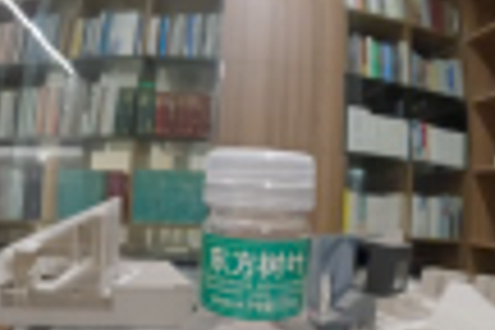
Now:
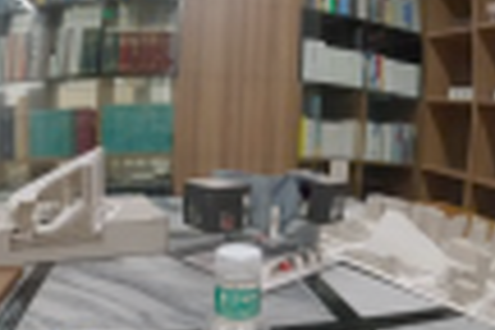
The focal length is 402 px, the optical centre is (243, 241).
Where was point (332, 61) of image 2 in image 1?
[377, 130]
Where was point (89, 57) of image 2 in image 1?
[124, 116]
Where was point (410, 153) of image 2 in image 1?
[456, 228]
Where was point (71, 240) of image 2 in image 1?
[74, 303]
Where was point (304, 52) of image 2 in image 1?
[348, 120]
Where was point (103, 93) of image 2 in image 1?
[138, 158]
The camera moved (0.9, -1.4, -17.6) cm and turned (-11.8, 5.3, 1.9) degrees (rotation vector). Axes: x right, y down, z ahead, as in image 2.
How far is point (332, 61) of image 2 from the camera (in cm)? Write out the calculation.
In image 1: (377, 130)
Lens distortion: too large to triangulate
Depth ≈ 236.1 cm
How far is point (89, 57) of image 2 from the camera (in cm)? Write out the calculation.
In image 1: (124, 116)
Lens distortion: too large to triangulate
Depth ≈ 203.6 cm
